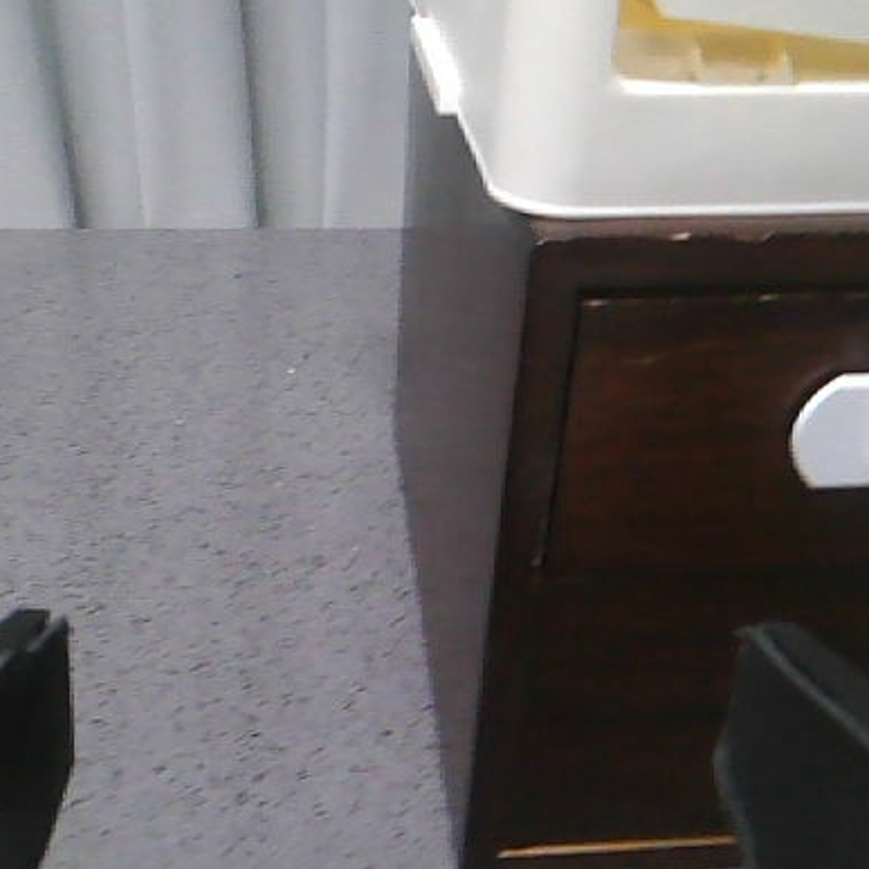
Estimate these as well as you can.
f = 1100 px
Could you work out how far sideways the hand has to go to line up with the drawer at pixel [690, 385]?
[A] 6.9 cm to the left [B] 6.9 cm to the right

B

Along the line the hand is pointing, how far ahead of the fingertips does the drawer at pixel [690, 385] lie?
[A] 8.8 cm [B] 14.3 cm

B

